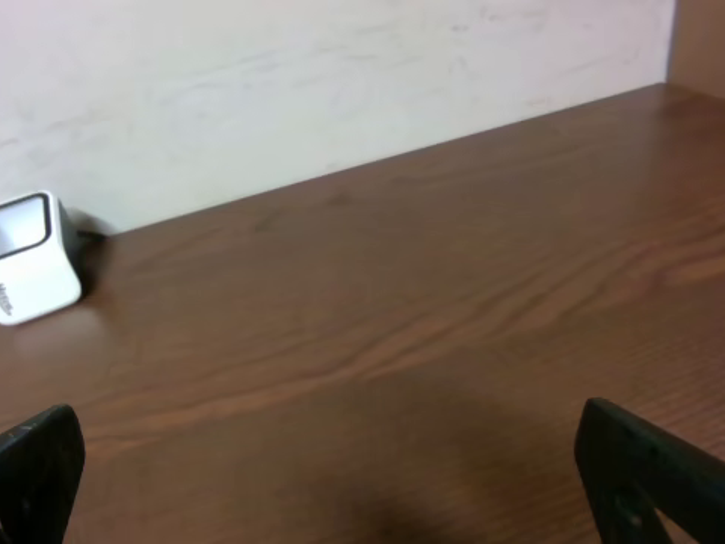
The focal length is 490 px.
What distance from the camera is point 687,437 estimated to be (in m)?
0.252

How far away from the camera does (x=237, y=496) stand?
10.37 inches

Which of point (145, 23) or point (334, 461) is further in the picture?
point (145, 23)

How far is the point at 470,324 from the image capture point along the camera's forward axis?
1.130ft

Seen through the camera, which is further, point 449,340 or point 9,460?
point 449,340

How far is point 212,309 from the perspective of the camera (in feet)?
1.357

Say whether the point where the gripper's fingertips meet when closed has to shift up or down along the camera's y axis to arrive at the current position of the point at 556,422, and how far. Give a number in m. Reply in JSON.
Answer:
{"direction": "down", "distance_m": 0.046}

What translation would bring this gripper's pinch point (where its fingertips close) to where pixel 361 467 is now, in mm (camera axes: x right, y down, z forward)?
(7, 72, 172)

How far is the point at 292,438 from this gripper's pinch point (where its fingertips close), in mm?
208

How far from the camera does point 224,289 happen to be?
435 millimetres

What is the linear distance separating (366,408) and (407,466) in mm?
46

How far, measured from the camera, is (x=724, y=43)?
0.563 meters

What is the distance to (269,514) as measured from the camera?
252 millimetres

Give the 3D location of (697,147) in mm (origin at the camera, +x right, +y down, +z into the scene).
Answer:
(318, -119, 490)

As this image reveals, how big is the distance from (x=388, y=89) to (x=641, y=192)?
28.5 centimetres

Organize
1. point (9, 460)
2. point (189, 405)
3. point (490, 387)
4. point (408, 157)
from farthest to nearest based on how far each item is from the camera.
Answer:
point (408, 157)
point (189, 405)
point (490, 387)
point (9, 460)

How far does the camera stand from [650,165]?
1.571ft

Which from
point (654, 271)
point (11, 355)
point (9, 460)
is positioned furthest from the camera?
point (11, 355)

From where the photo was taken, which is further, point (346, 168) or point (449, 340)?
point (346, 168)

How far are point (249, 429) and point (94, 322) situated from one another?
225 millimetres

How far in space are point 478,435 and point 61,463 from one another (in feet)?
0.745

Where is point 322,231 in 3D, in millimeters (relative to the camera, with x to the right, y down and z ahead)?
(-41, -40, 488)

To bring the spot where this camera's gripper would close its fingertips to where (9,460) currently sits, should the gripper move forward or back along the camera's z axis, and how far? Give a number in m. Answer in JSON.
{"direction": "back", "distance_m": 0.024}

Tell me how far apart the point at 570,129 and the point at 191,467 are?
528 millimetres

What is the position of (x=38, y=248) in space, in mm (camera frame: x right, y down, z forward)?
(-306, -22, 438)

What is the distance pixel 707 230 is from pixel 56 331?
0.546 metres

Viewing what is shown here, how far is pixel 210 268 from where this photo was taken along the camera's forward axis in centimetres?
47.3
